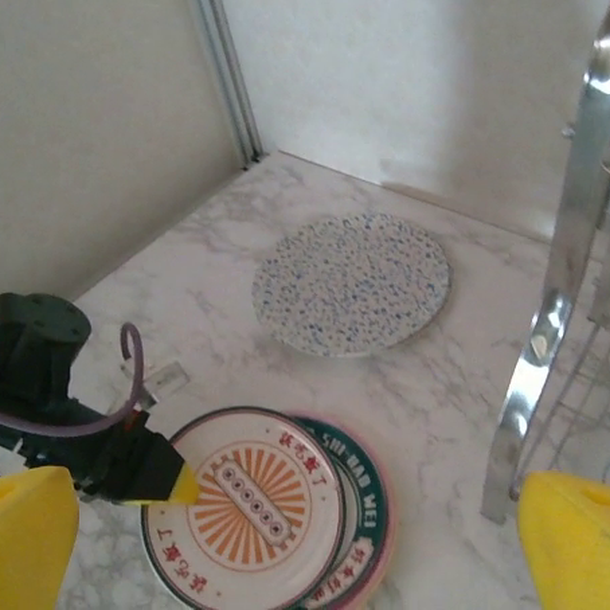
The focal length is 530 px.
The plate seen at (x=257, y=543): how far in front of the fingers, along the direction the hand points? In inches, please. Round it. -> 10 inches
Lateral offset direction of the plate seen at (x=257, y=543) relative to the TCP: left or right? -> left
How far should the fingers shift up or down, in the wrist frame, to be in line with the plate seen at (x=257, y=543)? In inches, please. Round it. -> down: 13 inches
